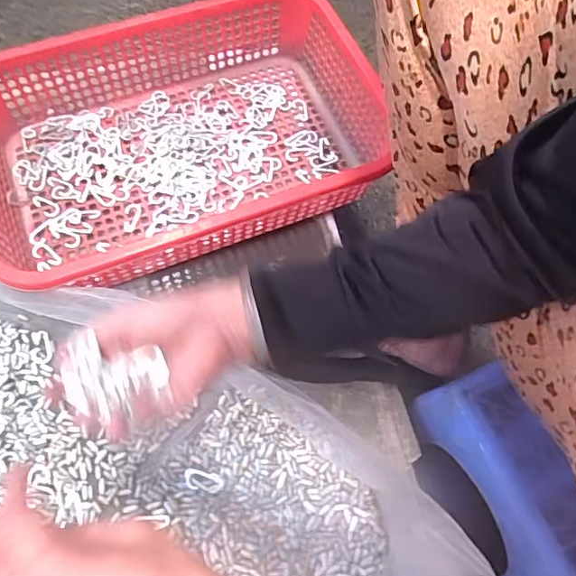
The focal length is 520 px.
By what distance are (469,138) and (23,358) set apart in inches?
18.66

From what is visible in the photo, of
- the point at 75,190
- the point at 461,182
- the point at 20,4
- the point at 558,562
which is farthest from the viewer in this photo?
the point at 20,4

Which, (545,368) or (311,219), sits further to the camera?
(311,219)

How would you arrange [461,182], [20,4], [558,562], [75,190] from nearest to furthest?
[461,182], [558,562], [75,190], [20,4]

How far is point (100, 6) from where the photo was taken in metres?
0.936

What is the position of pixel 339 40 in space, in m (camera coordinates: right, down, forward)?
(0.062, -0.302, 0.624)

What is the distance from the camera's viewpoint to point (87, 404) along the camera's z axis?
337 mm

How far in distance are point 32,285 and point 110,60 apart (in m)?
0.319

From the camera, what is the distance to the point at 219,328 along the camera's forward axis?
1.169ft

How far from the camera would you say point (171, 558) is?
214 mm

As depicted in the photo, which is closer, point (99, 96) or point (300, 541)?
point (300, 541)

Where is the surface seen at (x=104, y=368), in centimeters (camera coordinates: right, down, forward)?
(-12.3, 5.4, 34.2)

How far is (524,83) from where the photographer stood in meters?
0.329

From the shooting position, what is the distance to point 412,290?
33.6cm

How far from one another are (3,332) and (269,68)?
0.492m

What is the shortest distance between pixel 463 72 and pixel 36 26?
89.2 centimetres

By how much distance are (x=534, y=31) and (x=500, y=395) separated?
0.316m

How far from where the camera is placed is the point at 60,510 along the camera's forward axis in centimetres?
47.8

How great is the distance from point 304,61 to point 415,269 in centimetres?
49.8

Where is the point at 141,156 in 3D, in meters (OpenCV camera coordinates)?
(-0.186, -0.167, 0.643)

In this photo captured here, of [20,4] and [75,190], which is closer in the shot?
[75,190]

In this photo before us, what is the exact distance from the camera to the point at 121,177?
628 mm

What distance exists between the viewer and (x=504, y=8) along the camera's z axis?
31.2cm
